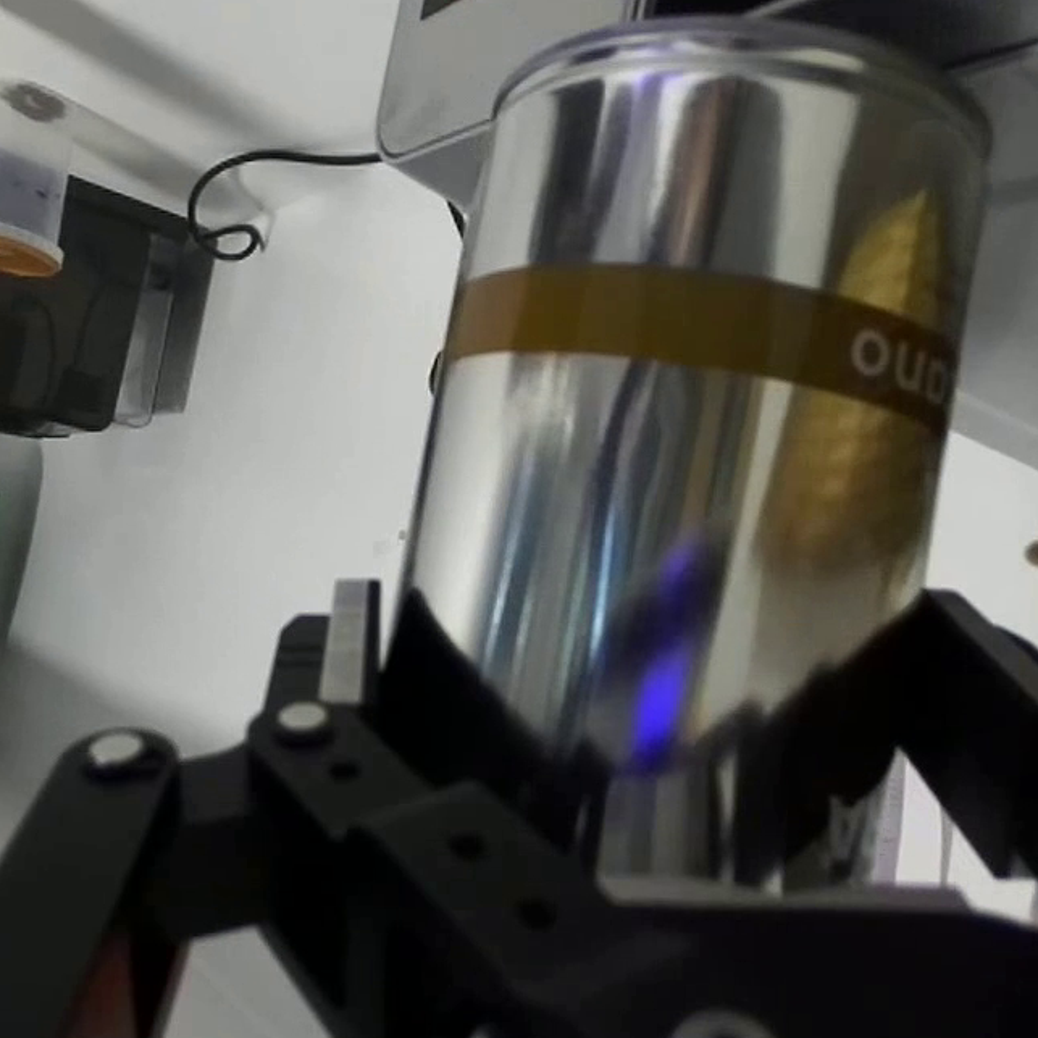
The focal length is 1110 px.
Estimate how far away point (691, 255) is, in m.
0.131
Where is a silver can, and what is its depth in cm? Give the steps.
Position in the image: (711, 315)
Edge pixels: (437, 406), (935, 490)
Apparent size = √((935 − 437)² + (490 − 406)²) = 505 px
Physical size ≈ 6.5 cm
Distance = focal length × physical size / apparent size = 1110 × 6.5 / 505 = 14.3 cm
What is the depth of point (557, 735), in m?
0.132
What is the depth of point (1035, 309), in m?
0.231
